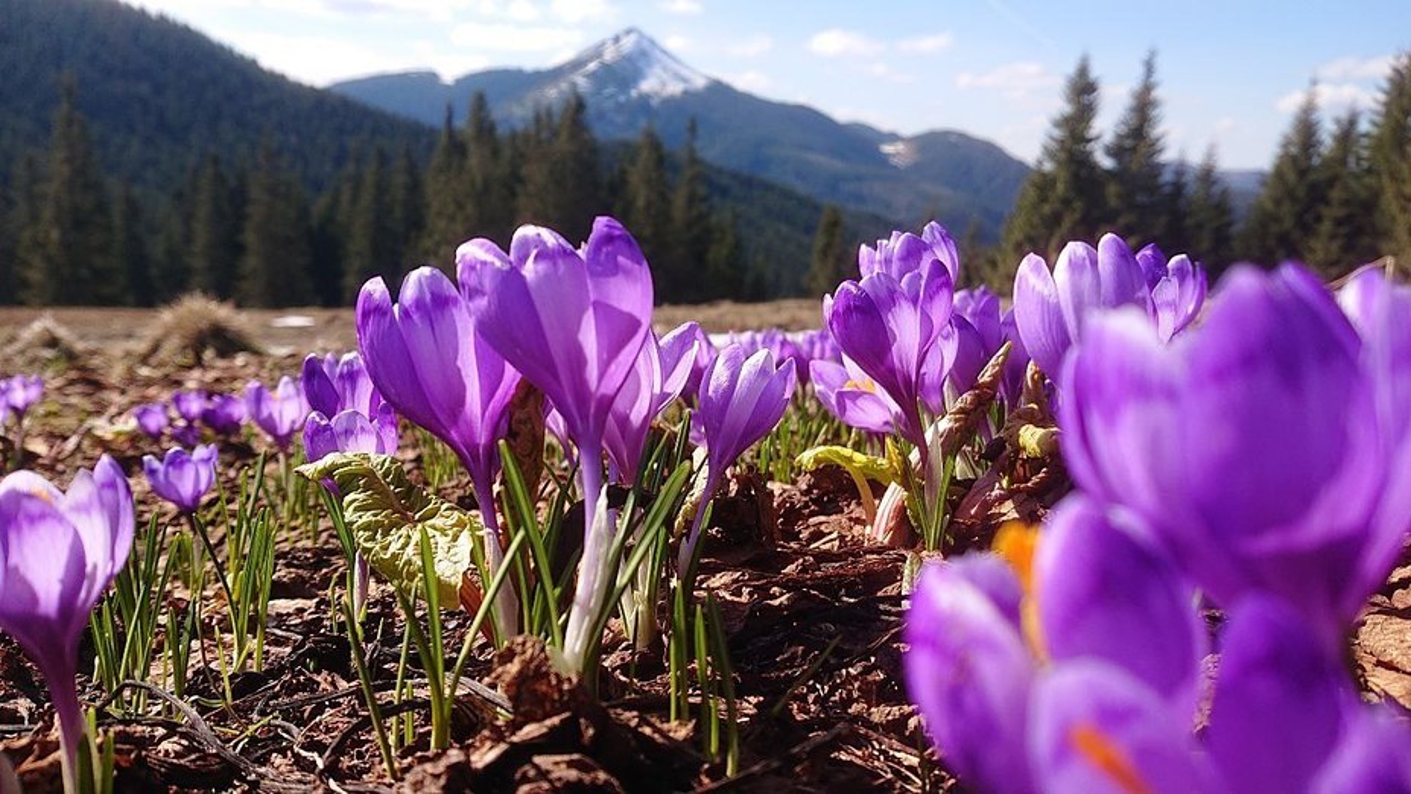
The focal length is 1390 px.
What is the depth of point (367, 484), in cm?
142.0
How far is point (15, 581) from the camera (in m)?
1.217
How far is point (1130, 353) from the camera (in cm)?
103.4
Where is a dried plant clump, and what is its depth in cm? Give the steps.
Location: (198, 332)
Edge pixels: (148, 338), (248, 326)
Span in the image = sqrt((248 - 148)**2 + (338 - 326)**2) = 101 px
Real span ~ 35.0 cm
Distance = focal length * real span / span in the image = 1390 * 35.0 / 101 = 481.7 cm
